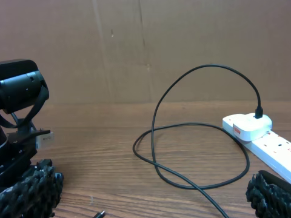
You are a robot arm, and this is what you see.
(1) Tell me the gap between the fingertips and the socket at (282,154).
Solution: 31.6 cm
